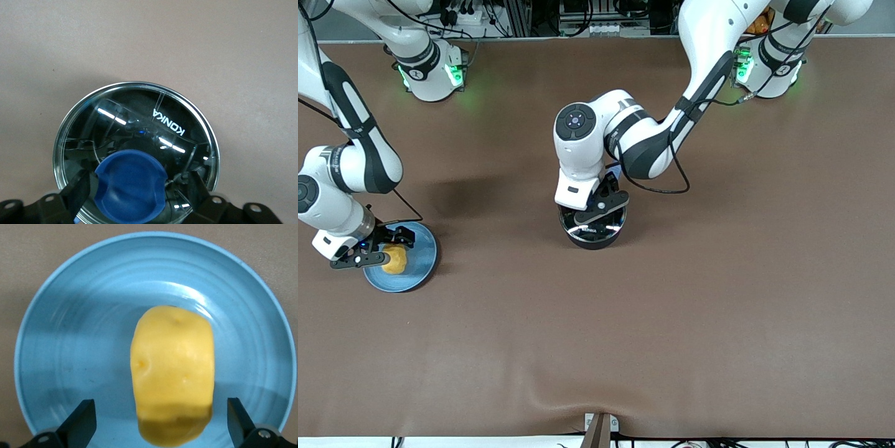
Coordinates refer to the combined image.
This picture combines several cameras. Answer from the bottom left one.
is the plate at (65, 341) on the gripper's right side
No.
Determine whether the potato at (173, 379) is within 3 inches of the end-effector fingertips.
Yes.
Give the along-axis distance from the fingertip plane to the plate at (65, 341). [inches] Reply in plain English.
Depth-wise, along the approach, the plate at (65, 341) lies in front of the fingers by 0.3 inches.
